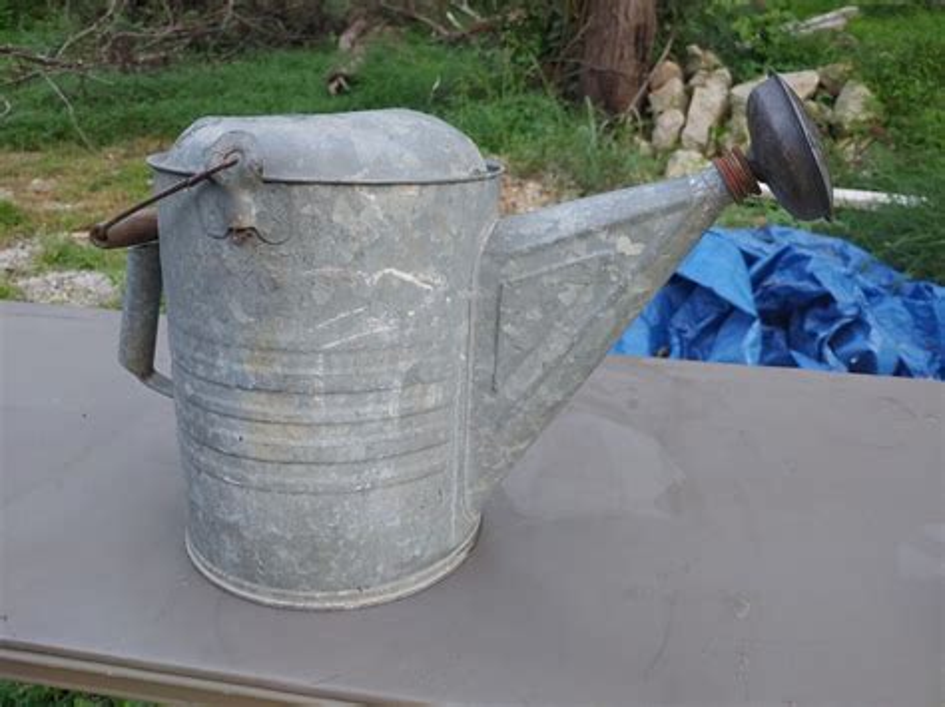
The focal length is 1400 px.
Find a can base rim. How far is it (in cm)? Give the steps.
Location: (335, 596)
Edge pixels: (204, 576), (467, 556)
Span in pixels = √((467 - 204)² + (576 - 556)²) = 264 px
Real span ≈ 18.8 cm
Depth = focal length · real span / span in pixels = 1400 · 18.8 / 264 = 99.7 cm
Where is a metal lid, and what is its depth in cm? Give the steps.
Location: (331, 150)
Edge pixels: (152, 158), (495, 170)
Span in pixels = √((495 - 152)² + (170 - 158)²) = 343 px
Real span ≈ 22.3 cm
Depth = focal length · real span / span in pixels = 1400 · 22.3 / 343 = 91.0 cm
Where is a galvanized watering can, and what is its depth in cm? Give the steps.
Location: (387, 327)
Edge pixels: (178, 435), (806, 124)
Span in pixels = √((806 - 178)² + (435 - 124)²) = 701 px
Real span ≈ 48.0 cm
Depth = focal length · real span / span in pixels = 1400 · 48.0 / 701 = 95.9 cm
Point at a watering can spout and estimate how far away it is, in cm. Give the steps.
Location: (607, 275)
Edge pixels: (467, 447), (802, 108)
Span in pixels = √((802 - 467)² + (447 - 108)²) = 477 px
Real span ≈ 33.4 cm
Depth = focal length · real span / span in pixels = 1400 · 33.4 / 477 = 98.0 cm
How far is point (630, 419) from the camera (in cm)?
131.2
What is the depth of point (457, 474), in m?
1.014
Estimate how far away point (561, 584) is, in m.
1.030
